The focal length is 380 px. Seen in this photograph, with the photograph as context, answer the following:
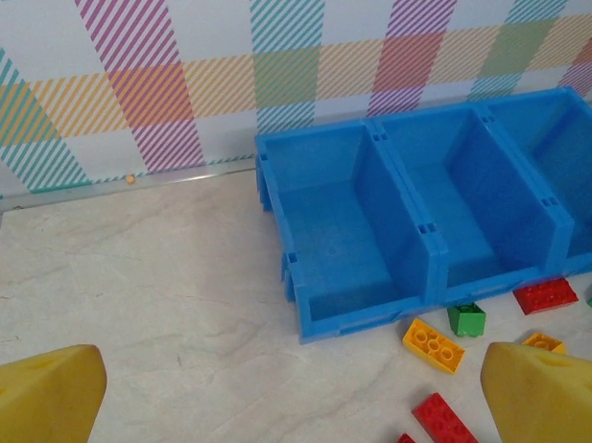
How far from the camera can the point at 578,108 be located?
519 mm

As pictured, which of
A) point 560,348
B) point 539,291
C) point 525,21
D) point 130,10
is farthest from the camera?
point 525,21

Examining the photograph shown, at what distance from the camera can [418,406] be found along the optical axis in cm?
40.6

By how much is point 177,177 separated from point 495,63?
51.9 cm

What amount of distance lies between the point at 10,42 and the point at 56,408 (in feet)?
1.481

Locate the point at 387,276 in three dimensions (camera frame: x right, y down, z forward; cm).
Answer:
(11.7, 7.1, 48.7)

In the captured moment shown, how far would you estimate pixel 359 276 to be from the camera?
19.13 inches

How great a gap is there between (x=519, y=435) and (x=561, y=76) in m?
0.751

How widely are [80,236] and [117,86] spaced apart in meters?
0.205

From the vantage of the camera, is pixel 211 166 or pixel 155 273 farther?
pixel 211 166

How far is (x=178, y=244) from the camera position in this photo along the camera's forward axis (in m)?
0.503

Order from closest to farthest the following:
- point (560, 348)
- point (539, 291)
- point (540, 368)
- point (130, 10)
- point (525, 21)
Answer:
1. point (540, 368)
2. point (130, 10)
3. point (560, 348)
4. point (539, 291)
5. point (525, 21)

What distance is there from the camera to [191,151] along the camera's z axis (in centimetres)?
56.9

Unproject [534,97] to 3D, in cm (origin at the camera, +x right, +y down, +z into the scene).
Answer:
(33.0, -17.2, 52.1)

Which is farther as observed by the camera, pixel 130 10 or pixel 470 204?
pixel 470 204

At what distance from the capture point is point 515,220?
1.525 ft

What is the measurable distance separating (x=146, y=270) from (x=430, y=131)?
16.74 inches

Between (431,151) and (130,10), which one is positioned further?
(431,151)

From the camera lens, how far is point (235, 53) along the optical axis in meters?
0.456

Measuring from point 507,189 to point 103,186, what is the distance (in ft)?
1.849

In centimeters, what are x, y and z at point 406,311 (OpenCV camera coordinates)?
(12.0, 9.8, 41.2)

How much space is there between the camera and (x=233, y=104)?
519 mm

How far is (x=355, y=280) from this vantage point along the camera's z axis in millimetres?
483
